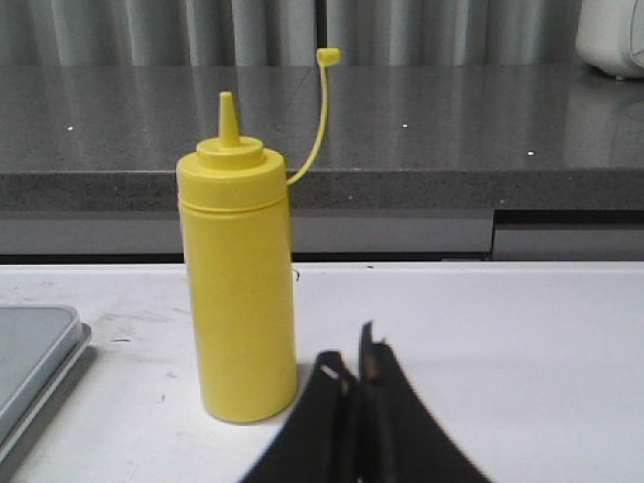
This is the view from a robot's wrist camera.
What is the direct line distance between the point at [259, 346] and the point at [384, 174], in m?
A straight line from the point at [259, 346] to the point at [384, 174] would be 0.251 m long.
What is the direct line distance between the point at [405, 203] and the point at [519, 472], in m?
A straight line from the point at [405, 203] to the point at [519, 472] would be 0.286 m long.
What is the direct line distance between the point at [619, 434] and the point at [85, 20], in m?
A straight line from the point at [619, 434] to the point at [85, 20] would be 1.108 m long.
